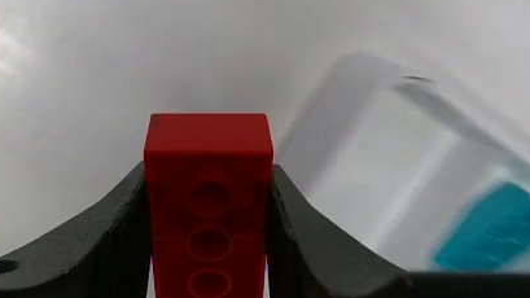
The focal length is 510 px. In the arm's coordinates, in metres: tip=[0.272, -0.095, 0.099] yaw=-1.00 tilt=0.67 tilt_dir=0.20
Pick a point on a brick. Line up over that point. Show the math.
Brick: at (209, 218)
Going straight down, the gripper lands at: (211, 172)
Offset right in the picture ~ -0.005 m
Offset up in the picture ~ -0.005 m
Picture right, in the arm's axes = (cos(yaw), sin(yaw)) = (cos(-1.00), sin(-1.00)) = (0.540, -0.841)
Picture up, in the arm's axes = (-sin(yaw), cos(yaw)) = (0.841, 0.540)
Move = offset right * picture right + offset up * picture up = -0.005 * (0.540, -0.841) + (-0.005) * (0.841, 0.540) = (-0.007, 0.002) m
New position = tip + move = (0.272, -0.095) + (-0.007, 0.002) = (0.265, -0.093) m
Distance to move = sqrt((-0.007)**2 + 0.002**2) = 0.007 m
Lined up already (within 0.02 m)? 0.007 < 0.02, so yes
